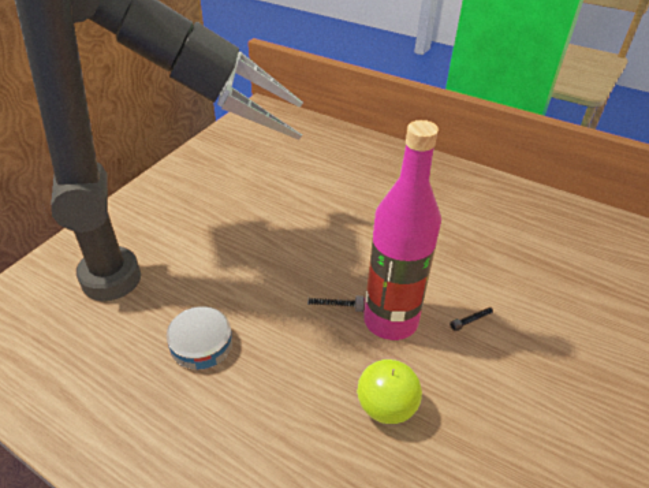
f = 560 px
Which is the closer of the two, the bottle near (403, 242) or point (273, 90)?
Options: the bottle near (403, 242) | point (273, 90)
the bottle near (403, 242)
please estimate depth for point (411, 208)
Options: 36.3 cm | 62.8 cm | 21.0 cm | 12.1 cm
62.8 cm
Is the bolt near (344, 302) further back in the scene than point (85, 30)?
Options: Yes | No
No
Between the bolt near (344, 302) and the bottle near (403, 242), how far is it?
Options: 9.3 cm | 18.0 cm
18.0 cm
does the can near (200, 338) sit further than 100 cm away from the lens
Options: No | Yes
No
In the actual world, the can near (200, 338) is how far from point (273, 90)?
Options: 67.7 cm | 34.5 cm
34.5 cm
Is it the case that point (379, 289) is closer to the camera than point (181, 182)?
Options: Yes | No
Yes
